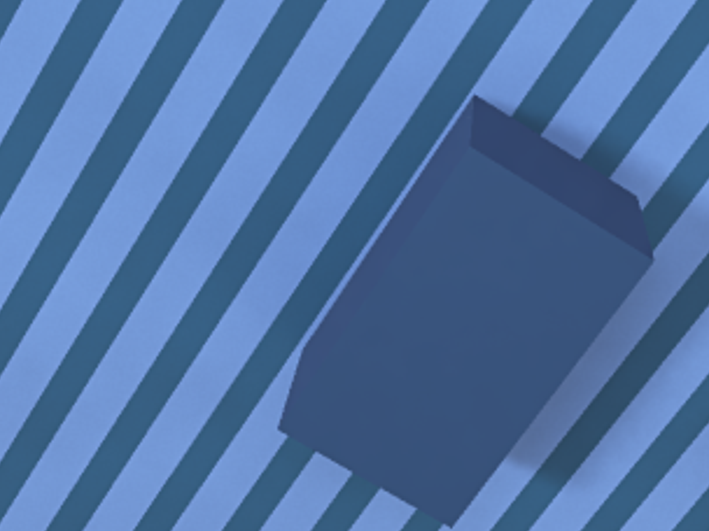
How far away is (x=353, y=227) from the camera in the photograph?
0.295 metres

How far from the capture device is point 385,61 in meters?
0.280

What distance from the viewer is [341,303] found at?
0.289 m

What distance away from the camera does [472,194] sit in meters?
0.251

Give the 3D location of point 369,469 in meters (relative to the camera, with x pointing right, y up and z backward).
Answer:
(0.003, -0.041, -0.276)

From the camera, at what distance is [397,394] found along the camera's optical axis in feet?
0.882

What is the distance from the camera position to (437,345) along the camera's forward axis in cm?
26.4

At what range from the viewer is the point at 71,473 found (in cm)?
32.6

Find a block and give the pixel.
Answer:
(467,313)

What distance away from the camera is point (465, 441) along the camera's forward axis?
10.69 inches
